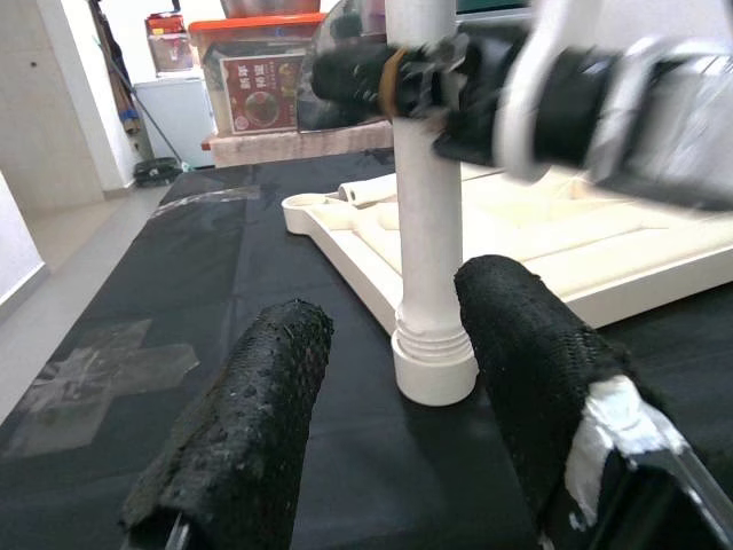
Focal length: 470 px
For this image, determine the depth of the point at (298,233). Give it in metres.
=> roughly 0.526 metres
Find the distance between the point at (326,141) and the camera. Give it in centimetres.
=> roughly 114.3 centimetres
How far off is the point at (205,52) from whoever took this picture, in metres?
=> roughly 1.076 metres
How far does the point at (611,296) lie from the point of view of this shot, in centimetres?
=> roughly 31.3 centimetres
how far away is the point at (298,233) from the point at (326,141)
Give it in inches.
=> roughly 26.7 inches
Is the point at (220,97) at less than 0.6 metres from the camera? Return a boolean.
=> false
